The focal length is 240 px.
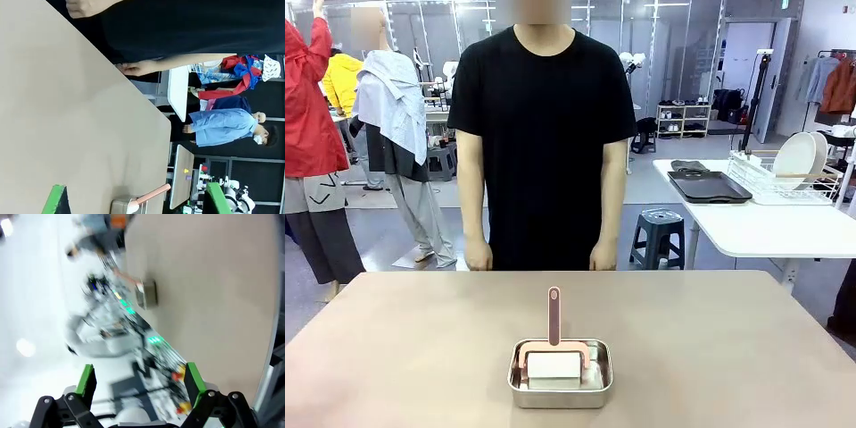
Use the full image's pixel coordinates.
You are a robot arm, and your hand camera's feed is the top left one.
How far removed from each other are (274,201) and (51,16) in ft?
15.407

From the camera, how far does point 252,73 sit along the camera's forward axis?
2.011 m

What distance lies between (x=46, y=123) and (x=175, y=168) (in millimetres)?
1803

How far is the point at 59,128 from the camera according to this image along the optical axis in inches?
17.31

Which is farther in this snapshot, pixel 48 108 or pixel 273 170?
pixel 273 170

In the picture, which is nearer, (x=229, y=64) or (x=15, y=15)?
(x=15, y=15)

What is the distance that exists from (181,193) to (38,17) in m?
2.354

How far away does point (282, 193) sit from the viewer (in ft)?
12.428

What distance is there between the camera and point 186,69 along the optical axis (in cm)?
182.0

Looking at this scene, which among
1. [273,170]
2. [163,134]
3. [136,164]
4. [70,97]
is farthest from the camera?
[273,170]

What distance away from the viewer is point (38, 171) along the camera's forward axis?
385mm

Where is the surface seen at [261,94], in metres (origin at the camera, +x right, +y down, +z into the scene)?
(2.219, -0.249, 4.207)

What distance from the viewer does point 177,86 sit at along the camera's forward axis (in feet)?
5.075

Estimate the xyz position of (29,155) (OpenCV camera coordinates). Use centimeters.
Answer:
(-18.4, 7.8, 36.5)

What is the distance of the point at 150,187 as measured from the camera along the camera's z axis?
39.21 inches

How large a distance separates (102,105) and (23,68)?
27.1 cm

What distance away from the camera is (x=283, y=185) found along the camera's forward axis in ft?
12.493
